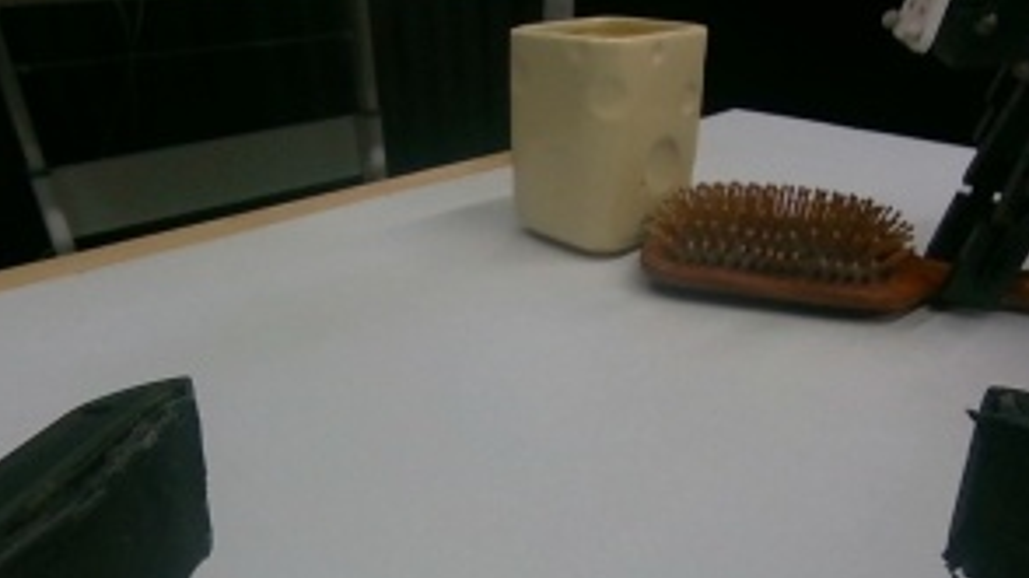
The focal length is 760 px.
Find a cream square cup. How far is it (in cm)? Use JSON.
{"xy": [607, 71], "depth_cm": 36.3}
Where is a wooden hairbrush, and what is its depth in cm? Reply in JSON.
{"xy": [778, 243], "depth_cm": 34.3}
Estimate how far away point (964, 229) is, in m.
0.352
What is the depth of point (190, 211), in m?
1.775
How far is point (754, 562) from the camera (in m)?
0.215
